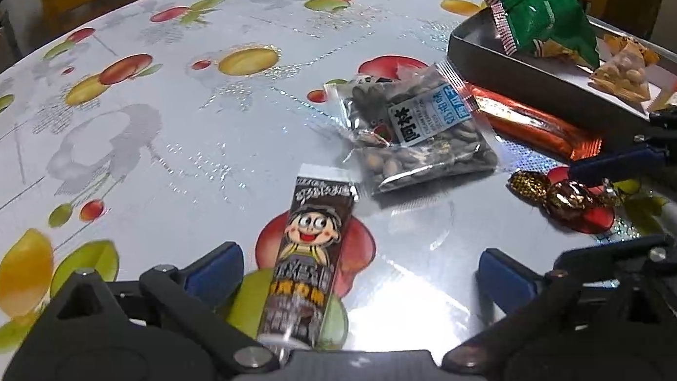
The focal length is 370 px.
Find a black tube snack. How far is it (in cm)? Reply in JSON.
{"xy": [325, 195], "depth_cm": 17.5}
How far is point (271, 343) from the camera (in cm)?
11.2
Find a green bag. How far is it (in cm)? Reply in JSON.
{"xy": [540, 20], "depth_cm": 26.1}
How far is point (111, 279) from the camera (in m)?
0.143
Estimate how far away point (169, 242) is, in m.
0.163
